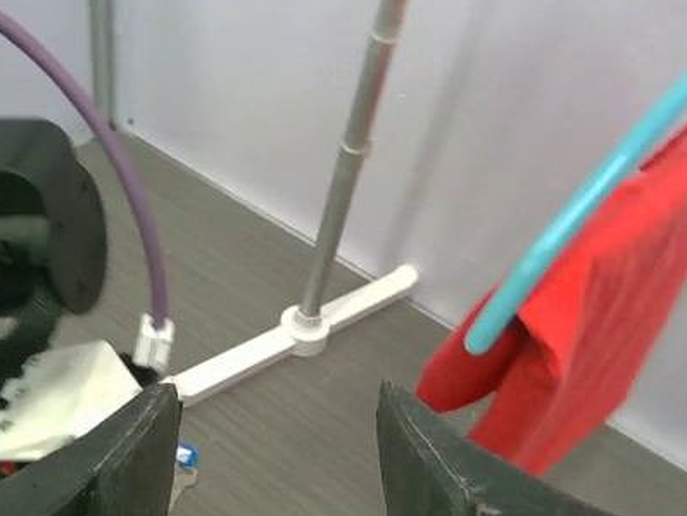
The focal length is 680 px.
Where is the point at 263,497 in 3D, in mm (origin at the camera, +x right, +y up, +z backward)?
(-73, -220, -602)

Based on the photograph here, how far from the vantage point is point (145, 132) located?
3.484 feet

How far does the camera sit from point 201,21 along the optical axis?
90.4 cm

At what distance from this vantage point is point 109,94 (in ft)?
3.463

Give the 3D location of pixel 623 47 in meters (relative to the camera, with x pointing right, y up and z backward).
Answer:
(0.247, 0.185, -0.639)

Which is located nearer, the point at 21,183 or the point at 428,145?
the point at 21,183

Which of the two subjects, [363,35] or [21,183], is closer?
[21,183]

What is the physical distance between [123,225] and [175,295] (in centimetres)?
15.0

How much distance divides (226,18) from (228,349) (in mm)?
429

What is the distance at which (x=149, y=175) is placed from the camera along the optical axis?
97.1 cm

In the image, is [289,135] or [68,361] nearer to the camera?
[68,361]

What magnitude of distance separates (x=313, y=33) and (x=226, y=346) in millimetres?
377

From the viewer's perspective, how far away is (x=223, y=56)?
0.906 m

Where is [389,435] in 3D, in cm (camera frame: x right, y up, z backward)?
(0.9, -3.6, -13.6)

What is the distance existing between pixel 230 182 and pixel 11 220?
0.779 m

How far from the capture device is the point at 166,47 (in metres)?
0.960

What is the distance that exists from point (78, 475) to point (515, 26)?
2.222 ft

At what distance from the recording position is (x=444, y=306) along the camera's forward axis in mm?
862

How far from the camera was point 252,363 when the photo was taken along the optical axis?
2.299ft

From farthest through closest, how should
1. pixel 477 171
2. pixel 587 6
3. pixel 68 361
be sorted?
pixel 477 171 > pixel 587 6 > pixel 68 361

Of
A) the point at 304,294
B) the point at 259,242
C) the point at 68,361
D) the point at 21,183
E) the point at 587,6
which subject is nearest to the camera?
the point at 21,183

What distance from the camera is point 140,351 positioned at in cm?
30.0

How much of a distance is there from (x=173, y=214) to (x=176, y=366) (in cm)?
27.5
